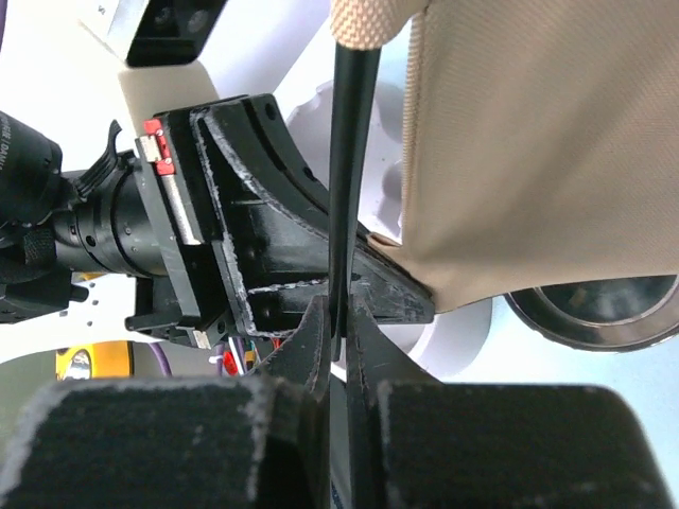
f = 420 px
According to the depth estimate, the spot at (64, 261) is 21.5 centimeters from the camera.
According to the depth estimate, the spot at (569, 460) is 3.0 centimeters from the camera.
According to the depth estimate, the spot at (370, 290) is 17.8 centimeters from the camera.
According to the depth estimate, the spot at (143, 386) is 3.4 centimeters from the camera.
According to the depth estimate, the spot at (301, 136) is 43.3 centimeters from the camera.
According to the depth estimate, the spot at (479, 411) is 3.2 centimeters from the camera.
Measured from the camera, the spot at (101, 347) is 62.9 centimeters away.
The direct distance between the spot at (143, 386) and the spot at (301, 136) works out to 42.2 centimeters.
